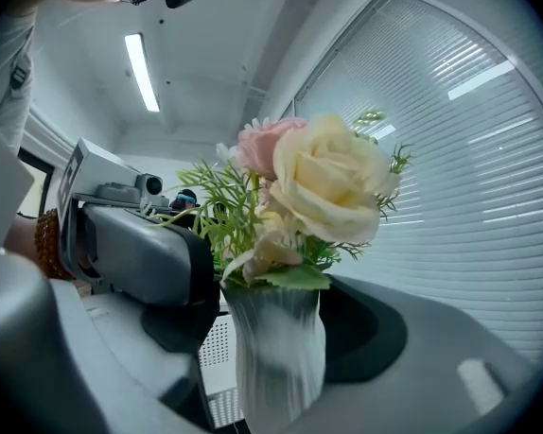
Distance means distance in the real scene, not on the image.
What's the straight distance from pixel (196, 128) over to pixel (241, 119)? Roughly is fine. Reply in plain English.
Straight line: 112 cm.
What's the z-distance of pixel (151, 130) from the camera? Roughly is fine. Reply in plain English.
Approximately 234 cm.
which one closer to camera, pixel (196, 128) or pixel (218, 108)? Reply in plain English.
Pixel (218, 108), it seems.
Give the depth of pixel (157, 101) relative to the camera. Roughly is fine. Reply in plain English.
The depth is 135 cm.
What is the distance between the camera and pixel (241, 119)? Roughly is fine. Reply in plain English.
It's 258 cm away.
